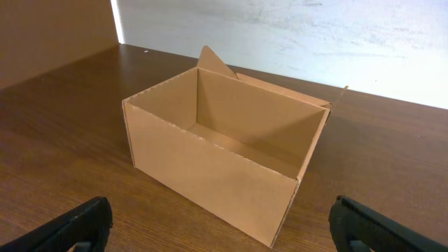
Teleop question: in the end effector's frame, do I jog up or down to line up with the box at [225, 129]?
down
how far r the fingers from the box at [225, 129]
roughly 266 millimetres
